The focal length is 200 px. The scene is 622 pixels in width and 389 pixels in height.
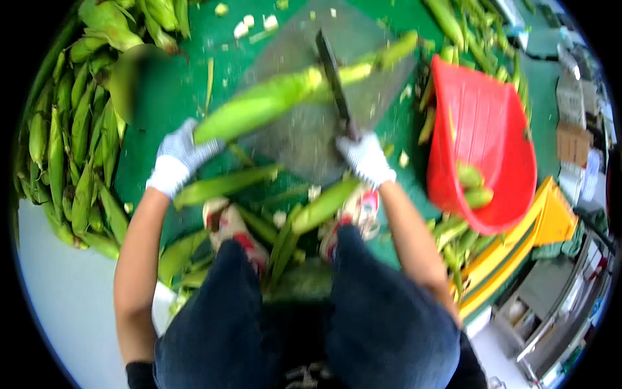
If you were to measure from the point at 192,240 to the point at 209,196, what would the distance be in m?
0.12

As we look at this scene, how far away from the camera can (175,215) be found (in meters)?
0.44

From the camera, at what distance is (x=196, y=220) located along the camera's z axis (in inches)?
17.98

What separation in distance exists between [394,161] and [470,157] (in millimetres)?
297

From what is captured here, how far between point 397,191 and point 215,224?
1.283 ft

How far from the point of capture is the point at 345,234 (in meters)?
0.35

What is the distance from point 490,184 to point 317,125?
27.68 inches

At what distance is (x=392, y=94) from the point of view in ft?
1.37

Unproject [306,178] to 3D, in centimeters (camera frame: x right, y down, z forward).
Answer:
(-2.6, -3.7, 45.1)

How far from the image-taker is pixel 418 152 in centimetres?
50.6

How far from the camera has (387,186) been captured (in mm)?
327

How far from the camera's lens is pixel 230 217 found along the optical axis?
43.3cm

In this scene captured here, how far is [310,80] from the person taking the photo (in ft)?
1.11

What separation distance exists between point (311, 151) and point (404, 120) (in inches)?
10.38

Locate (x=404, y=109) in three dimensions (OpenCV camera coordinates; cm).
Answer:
(22.8, -22.3, 45.4)

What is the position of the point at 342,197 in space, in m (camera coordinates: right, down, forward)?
(0.057, 0.007, 0.461)

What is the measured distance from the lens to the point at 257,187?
0.45 metres
